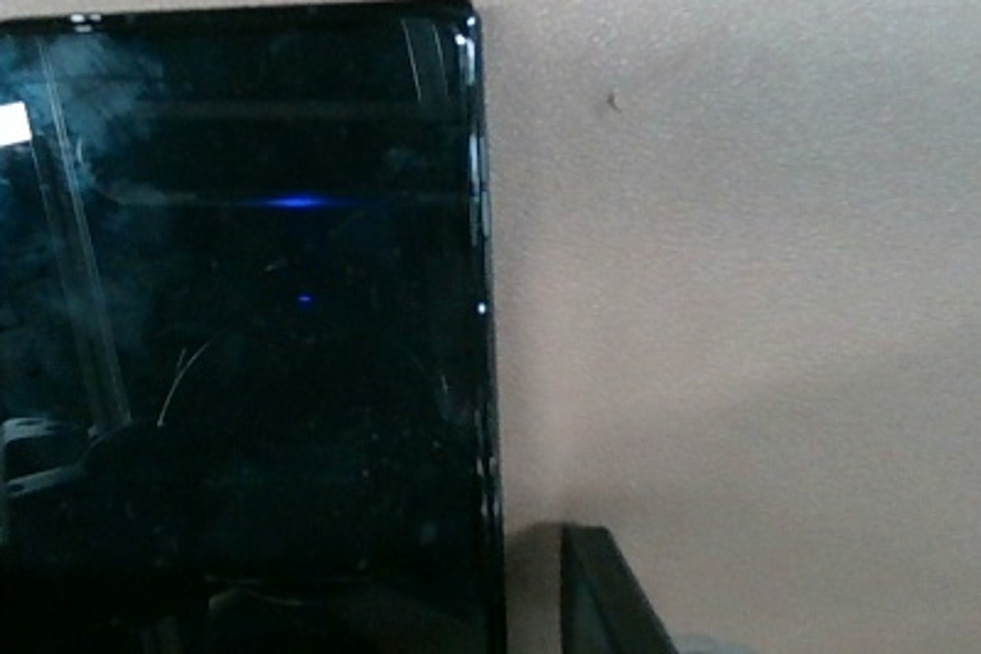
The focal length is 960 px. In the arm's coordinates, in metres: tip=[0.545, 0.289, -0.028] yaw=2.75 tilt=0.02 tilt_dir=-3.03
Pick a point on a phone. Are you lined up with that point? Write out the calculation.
Phone: pixel (234, 200)
Where the gripper would land: (294, 552)
Offset right in the image: about -0.006 m
Offset up in the image: about 0.064 m
Image right, in the arm's axes = (cos(yaw), sin(yaw)) = (cos(2.75), sin(2.75)) = (-0.924, 0.382)
Image up, in the arm's axes = (-sin(yaw), cos(yaw)) = (-0.382, -0.924)
Move = offset right * image right + offset up * image up = -0.006 * (-0.924, 0.382) + 0.064 * (-0.382, -0.924) = (-0.019, -0.061) m
Goal = tip + move = (0.545, 0.289) + (-0.019, -0.061) = (0.526, 0.228) m
Length of the move = sqrt((-0.019)^2 + (-0.061)^2) = 0.064 m
Lined up (within 0.02 m)? 0.064 >= 0.02, so no
